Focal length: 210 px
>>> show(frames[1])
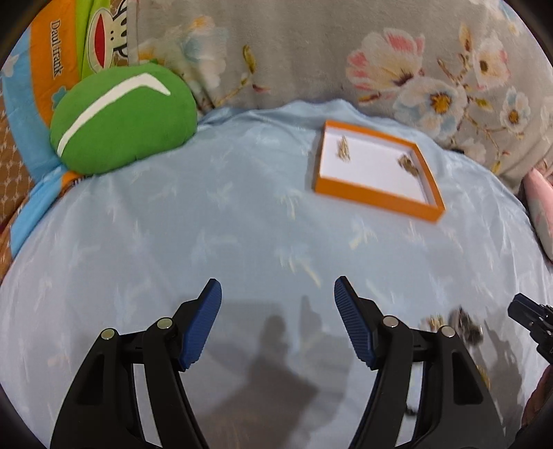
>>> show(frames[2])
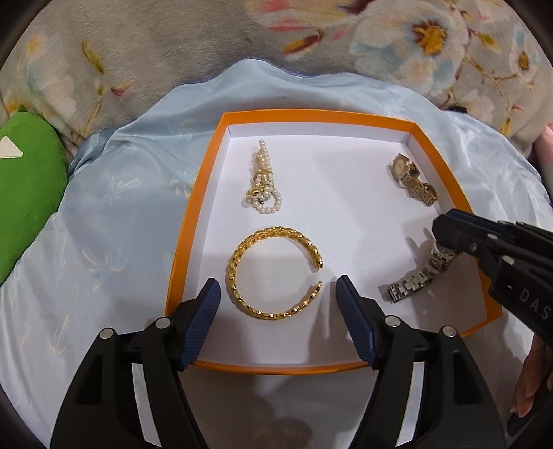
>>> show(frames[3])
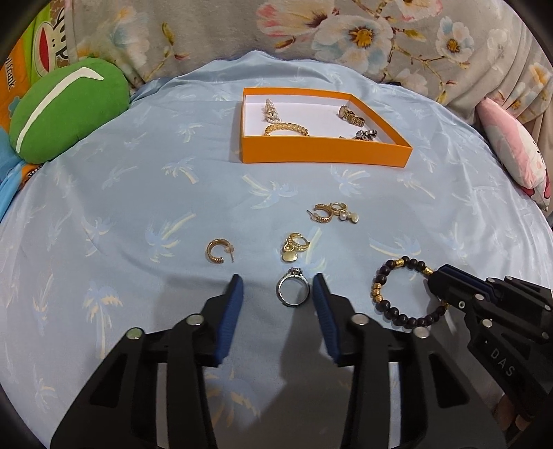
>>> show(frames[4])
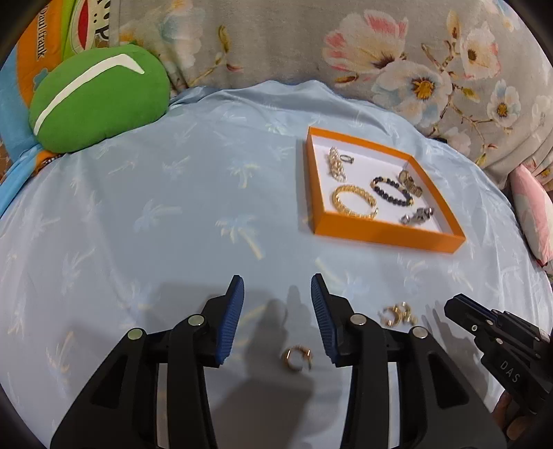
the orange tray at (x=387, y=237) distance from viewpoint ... 19 cm.
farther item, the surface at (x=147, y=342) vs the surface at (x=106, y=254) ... The surface at (x=106, y=254).
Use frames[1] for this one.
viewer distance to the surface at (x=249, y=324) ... 15 cm.
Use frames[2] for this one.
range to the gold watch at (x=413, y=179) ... 15 cm.
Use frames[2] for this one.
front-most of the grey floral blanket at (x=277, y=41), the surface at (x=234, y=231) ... The surface at (x=234, y=231).
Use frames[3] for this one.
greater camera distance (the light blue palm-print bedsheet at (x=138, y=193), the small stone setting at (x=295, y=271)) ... The light blue palm-print bedsheet.
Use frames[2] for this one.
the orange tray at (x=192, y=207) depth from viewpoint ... 13 cm.
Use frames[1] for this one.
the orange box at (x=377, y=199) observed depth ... 27 cm.
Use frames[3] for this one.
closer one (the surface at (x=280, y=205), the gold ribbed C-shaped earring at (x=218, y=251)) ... The gold ribbed C-shaped earring at (x=218, y=251).
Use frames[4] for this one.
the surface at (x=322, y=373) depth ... 11 cm.
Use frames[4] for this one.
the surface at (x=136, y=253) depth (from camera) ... 15 cm.
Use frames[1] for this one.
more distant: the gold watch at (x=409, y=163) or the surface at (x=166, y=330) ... The gold watch at (x=409, y=163).
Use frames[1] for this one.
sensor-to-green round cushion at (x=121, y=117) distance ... 29 cm.
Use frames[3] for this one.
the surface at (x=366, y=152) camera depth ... 22 cm.
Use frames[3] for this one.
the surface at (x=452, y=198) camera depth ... 20 cm.
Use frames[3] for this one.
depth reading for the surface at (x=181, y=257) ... 14 cm.
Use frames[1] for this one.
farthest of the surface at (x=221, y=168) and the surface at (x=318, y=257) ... The surface at (x=221, y=168).
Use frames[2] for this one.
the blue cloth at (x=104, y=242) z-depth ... 14 cm.
